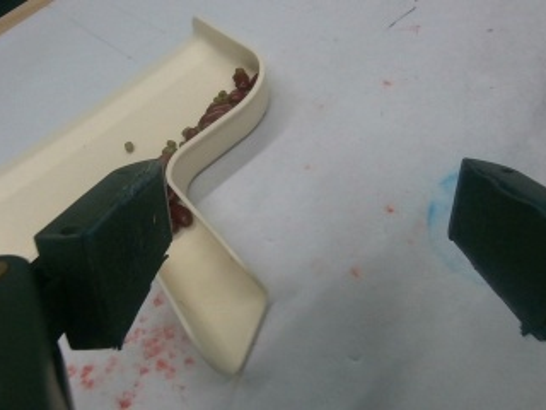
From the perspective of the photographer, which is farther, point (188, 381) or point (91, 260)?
point (188, 381)

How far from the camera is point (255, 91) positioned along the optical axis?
17.3cm

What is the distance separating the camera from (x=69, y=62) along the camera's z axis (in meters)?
0.27

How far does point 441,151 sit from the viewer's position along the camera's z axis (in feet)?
0.50

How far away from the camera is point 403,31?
19.7 cm

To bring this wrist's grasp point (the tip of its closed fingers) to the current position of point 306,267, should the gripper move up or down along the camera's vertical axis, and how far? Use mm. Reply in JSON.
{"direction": "down", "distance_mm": 28}

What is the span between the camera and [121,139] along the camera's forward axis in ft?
0.69

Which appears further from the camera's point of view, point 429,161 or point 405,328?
point 429,161

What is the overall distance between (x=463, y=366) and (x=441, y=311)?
0.057 ft

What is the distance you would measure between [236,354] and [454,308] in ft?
0.25

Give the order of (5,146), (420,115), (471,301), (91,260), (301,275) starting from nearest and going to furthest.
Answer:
1. (91,260)
2. (471,301)
3. (301,275)
4. (420,115)
5. (5,146)

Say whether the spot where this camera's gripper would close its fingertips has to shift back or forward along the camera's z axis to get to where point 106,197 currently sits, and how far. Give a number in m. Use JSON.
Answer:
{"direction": "back", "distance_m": 0.023}

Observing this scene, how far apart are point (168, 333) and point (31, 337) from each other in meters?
0.09

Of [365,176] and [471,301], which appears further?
[365,176]

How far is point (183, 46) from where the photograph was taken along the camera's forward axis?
0.24 m

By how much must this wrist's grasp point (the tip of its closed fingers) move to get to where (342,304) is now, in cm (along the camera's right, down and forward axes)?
(1.4, 4.0, 2.3)

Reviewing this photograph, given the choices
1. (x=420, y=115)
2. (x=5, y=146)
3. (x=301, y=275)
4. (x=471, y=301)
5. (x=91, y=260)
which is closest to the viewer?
(x=91, y=260)

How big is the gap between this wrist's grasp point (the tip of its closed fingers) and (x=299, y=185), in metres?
0.06

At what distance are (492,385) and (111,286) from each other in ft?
0.35

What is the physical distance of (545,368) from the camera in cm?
10.4

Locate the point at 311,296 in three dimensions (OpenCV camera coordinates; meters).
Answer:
(0.014, 0.033, 0.135)

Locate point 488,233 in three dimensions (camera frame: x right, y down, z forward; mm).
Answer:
(51, 7, 85)

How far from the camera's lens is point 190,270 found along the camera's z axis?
153 millimetres

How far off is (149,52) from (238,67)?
3.10 inches

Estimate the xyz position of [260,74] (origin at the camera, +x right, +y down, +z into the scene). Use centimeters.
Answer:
(-0.6, -6.2, 17.7)

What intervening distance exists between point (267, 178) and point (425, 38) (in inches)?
4.49

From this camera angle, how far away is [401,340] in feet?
0.39
